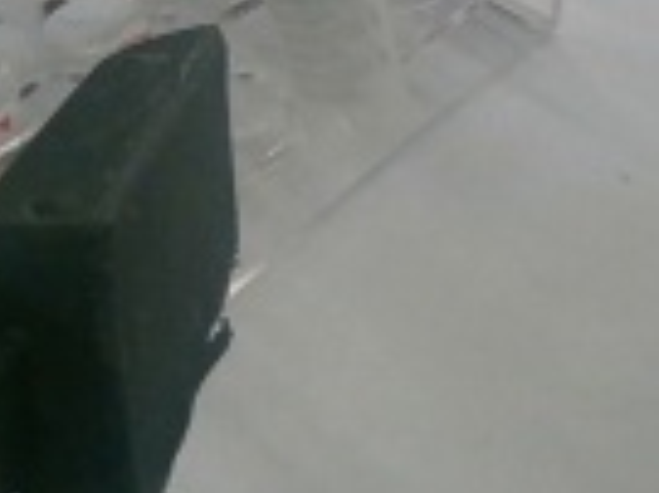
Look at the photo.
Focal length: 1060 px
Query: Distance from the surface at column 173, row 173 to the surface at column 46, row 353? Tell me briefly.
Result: 0.7 inches
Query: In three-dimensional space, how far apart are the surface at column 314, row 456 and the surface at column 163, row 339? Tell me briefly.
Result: roughly 4.6 inches
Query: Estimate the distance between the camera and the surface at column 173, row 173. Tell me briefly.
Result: It's 3.4 inches away.
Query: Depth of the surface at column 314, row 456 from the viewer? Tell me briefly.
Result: I'd estimate 7.8 inches.
